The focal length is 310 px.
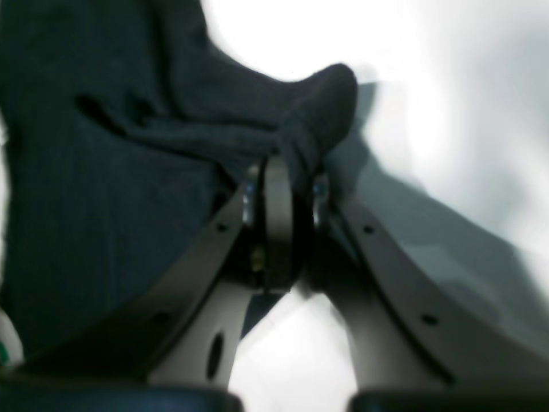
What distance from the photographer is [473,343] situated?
0.166ft

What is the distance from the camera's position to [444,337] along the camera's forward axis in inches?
2.04

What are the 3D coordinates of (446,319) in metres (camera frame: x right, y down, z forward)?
(0.032, 0.021, 0.056)

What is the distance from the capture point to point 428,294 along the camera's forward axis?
0.06 m

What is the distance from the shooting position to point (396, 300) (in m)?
0.06

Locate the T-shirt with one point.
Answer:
(99, 189)

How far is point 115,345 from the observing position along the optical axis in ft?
0.17

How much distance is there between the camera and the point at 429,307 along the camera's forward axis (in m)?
0.06

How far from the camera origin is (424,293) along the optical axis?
2.42 inches

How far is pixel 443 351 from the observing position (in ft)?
0.16

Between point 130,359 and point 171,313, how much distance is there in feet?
0.04

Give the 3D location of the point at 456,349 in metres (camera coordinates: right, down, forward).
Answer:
(0.030, 0.024, 0.050)
